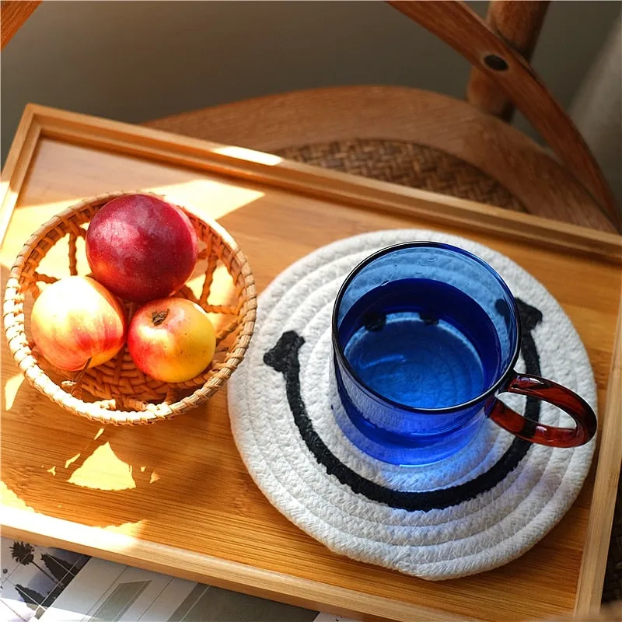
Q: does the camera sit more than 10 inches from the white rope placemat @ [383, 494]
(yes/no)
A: yes
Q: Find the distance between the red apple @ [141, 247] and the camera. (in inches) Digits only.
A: 20.4
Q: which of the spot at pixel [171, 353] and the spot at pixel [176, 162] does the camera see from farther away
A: spot at pixel [176, 162]
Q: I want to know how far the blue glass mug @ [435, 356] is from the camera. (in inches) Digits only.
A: 21.0
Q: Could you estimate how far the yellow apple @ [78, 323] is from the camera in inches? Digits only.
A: 19.8
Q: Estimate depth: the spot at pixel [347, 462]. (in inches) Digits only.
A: 20.8
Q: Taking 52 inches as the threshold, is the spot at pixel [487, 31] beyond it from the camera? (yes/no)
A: no
